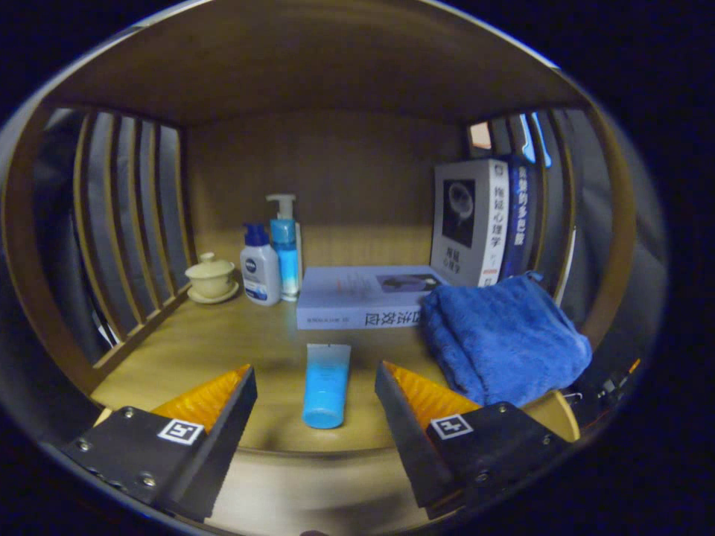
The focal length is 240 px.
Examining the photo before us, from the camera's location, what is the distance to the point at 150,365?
0.583 ft

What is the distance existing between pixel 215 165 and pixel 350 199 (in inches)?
9.89

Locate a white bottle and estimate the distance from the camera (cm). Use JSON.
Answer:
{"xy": [260, 265], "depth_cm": 31.6}

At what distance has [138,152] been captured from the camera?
18.8 centimetres

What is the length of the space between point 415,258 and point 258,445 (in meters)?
0.416

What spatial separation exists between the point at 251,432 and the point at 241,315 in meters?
0.207

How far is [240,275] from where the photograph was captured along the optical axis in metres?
0.410

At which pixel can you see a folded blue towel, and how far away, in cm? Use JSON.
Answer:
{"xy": [505, 339], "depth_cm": 18.2}

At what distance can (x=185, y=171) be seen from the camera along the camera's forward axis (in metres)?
0.325

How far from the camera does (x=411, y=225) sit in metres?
0.432

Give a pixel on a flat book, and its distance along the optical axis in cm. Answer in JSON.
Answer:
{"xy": [363, 298], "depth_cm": 31.3}

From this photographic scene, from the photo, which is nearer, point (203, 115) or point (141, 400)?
point (141, 400)

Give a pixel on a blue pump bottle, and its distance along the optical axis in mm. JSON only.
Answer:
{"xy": [284, 246], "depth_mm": 334}

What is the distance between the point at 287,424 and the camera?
0.150 meters

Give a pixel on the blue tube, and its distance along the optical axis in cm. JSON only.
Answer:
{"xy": [327, 386], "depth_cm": 16.6}

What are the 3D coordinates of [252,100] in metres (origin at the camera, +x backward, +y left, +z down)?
(-0.260, 0.142, -0.298)

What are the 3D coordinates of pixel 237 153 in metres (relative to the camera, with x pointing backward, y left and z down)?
(-0.341, 0.196, -0.232)

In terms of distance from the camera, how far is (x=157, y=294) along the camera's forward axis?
264 mm

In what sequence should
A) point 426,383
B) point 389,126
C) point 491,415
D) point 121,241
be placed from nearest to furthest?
point 491,415 → point 426,383 → point 121,241 → point 389,126

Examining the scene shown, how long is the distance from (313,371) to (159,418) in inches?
5.75

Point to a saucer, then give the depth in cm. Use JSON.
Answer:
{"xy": [213, 297], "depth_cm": 32.5}

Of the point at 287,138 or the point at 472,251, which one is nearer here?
the point at 472,251

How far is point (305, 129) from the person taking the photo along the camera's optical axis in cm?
34.6
